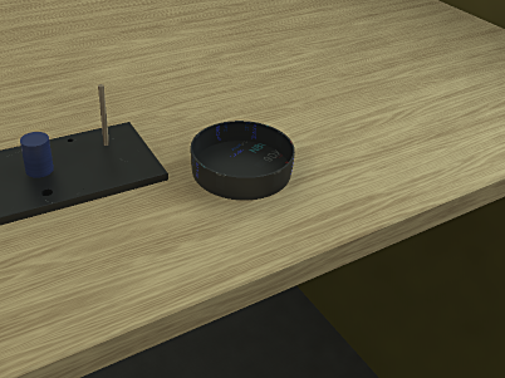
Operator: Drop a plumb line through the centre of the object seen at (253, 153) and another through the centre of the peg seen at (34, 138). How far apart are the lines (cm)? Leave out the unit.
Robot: 18.9
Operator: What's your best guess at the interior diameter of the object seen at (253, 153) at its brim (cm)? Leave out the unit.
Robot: 9.6
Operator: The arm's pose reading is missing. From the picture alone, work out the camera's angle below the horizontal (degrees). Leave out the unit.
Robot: 37
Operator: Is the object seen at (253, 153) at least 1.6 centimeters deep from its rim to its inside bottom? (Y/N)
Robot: Y
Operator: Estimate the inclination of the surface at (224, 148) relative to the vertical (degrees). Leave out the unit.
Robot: 88
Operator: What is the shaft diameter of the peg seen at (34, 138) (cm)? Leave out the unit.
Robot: 2.5
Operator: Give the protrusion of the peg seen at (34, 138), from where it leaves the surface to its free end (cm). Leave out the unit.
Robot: 3.4
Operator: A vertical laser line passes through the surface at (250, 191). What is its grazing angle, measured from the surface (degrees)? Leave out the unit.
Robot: 4
